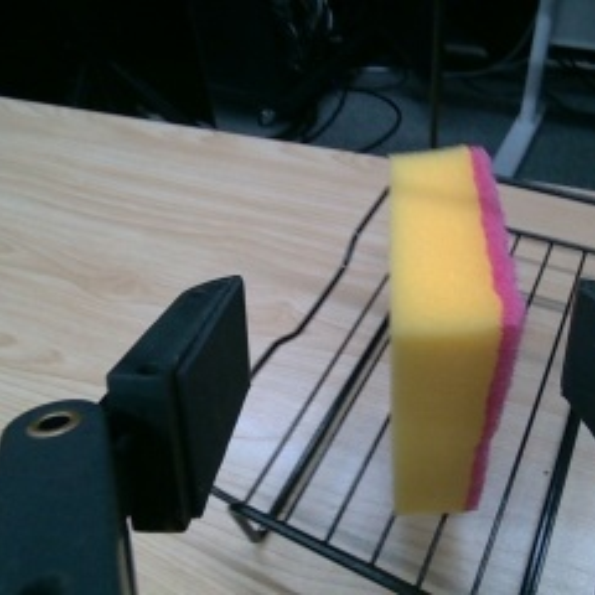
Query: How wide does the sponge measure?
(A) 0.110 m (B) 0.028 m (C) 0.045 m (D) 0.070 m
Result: B
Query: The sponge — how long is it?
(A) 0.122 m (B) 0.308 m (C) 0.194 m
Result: A
